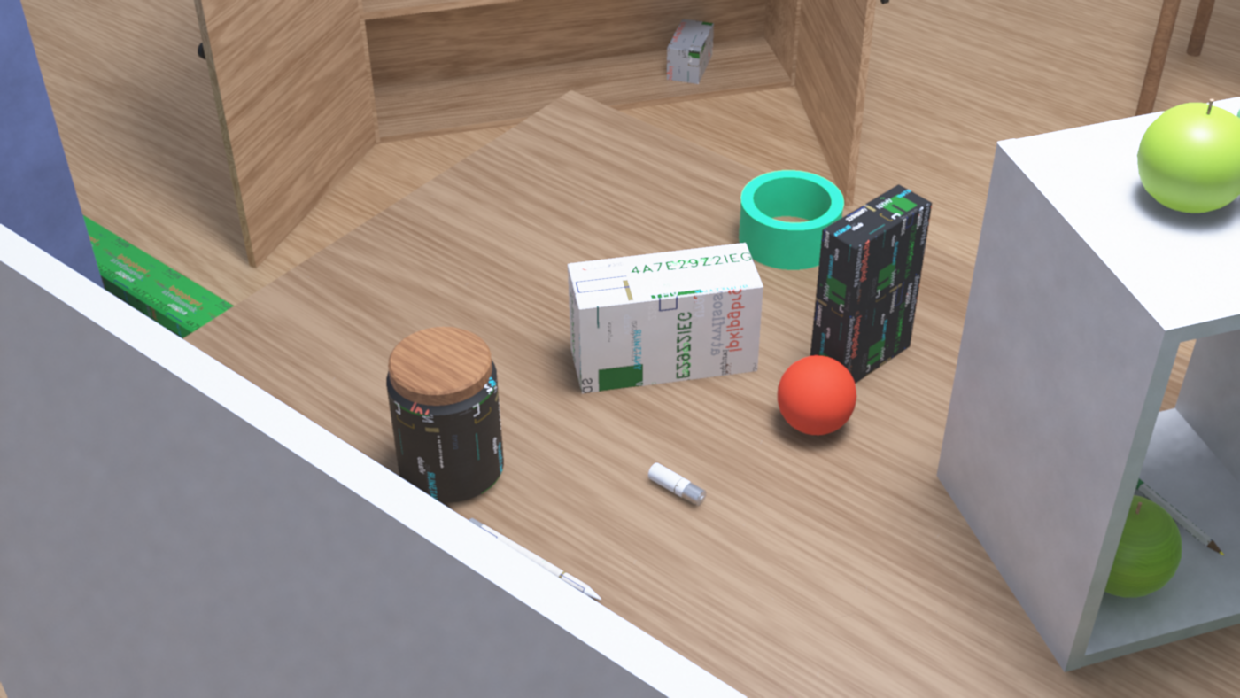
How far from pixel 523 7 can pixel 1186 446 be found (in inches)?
76.50

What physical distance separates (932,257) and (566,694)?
89.5 cm

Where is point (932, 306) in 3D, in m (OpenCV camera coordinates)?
(0.292, -0.039, 1.439)

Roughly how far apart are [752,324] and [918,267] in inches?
5.94

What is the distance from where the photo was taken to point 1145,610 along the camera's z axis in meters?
1.148

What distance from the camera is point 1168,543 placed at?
1.117 meters

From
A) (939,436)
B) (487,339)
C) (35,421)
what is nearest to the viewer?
(35,421)

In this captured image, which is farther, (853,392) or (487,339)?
(487,339)

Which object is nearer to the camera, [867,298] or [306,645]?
[306,645]

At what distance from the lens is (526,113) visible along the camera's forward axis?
2.914 metres

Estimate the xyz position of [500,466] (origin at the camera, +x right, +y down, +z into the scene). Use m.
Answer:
(-0.098, 0.096, 1.265)

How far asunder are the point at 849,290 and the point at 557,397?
0.892 feet

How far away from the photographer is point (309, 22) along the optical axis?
2542 mm

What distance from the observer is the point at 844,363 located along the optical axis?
1325 millimetres

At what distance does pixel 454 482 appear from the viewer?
4.040 ft

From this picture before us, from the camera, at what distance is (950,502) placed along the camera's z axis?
1.250 m

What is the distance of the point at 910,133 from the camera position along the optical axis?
9.444 ft
